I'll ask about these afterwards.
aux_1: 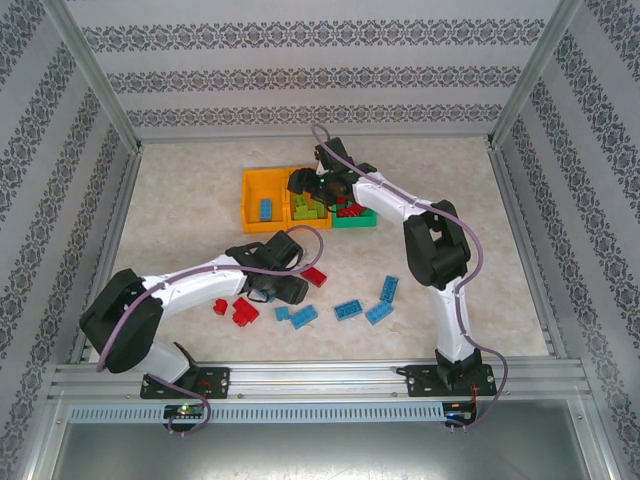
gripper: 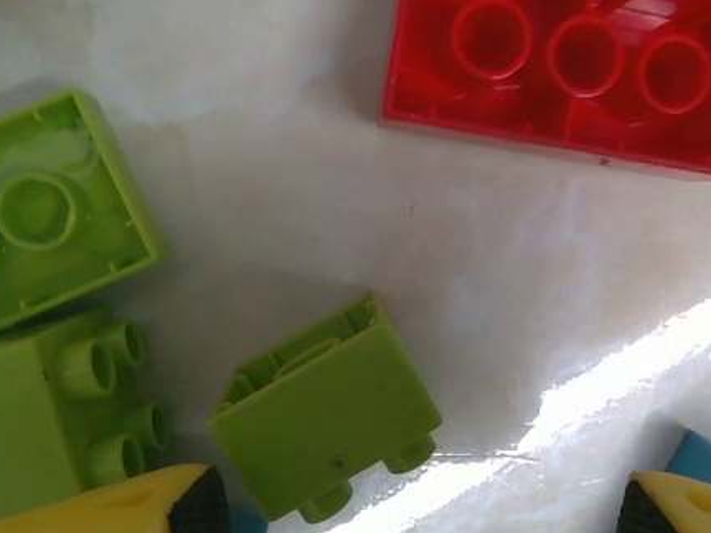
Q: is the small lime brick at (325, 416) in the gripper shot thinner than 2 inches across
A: Yes
